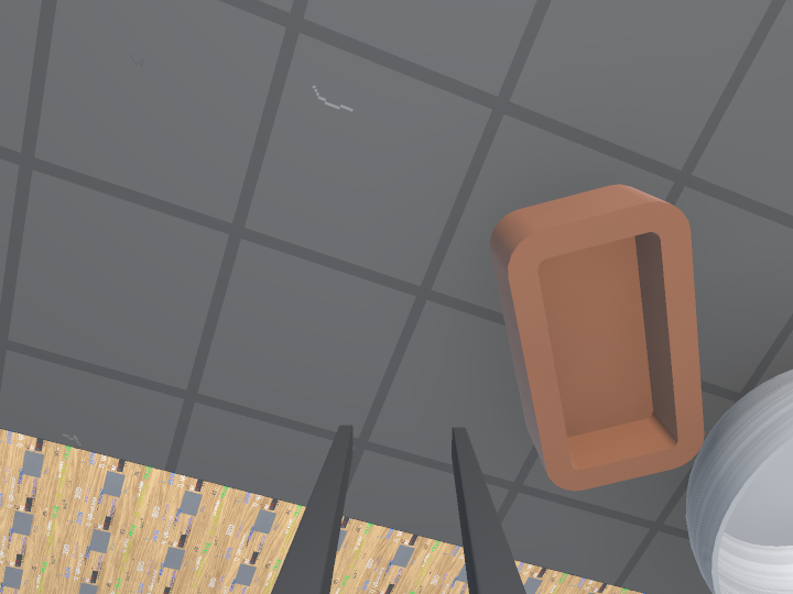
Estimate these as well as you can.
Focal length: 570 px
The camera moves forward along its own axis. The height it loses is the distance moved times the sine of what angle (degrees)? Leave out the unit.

68

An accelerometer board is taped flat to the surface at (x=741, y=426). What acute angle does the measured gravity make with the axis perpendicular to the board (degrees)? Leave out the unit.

77

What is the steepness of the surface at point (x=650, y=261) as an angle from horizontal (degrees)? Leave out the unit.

90

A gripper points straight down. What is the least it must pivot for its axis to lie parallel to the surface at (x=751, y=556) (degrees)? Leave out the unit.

42

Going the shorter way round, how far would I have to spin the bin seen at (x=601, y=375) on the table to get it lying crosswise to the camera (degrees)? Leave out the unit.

76

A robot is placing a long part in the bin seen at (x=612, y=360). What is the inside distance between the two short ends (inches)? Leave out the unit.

3

